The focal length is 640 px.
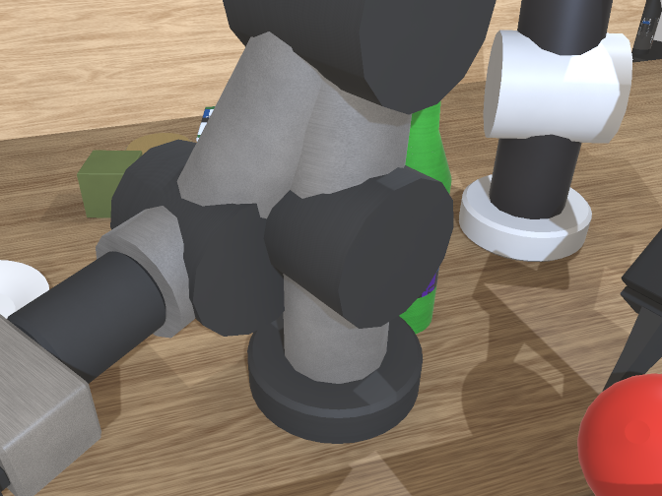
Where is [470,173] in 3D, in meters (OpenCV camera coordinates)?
(0.170, -0.091, 0.791)

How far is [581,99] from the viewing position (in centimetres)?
55.8

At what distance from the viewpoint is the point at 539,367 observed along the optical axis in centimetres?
52.2

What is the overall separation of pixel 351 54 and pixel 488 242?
38.7 centimetres

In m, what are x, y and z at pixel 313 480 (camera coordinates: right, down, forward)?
(-0.012, 0.156, 0.430)

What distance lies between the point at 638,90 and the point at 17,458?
1.025m

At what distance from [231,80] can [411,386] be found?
24.5 centimetres

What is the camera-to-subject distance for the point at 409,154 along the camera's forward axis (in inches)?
18.24

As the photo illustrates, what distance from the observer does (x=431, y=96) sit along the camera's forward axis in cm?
34.1

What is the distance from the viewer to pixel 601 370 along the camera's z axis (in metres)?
0.521

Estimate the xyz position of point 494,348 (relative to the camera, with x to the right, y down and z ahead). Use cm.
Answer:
(13.5, 8.4, 53.9)

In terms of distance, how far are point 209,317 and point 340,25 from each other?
198mm

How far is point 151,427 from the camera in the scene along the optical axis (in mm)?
462

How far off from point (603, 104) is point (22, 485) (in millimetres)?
516

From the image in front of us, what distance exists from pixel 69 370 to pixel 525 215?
0.465 m

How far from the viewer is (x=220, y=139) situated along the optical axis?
0.372 m

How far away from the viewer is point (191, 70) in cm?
99.7

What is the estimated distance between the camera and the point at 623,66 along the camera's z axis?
0.551 meters
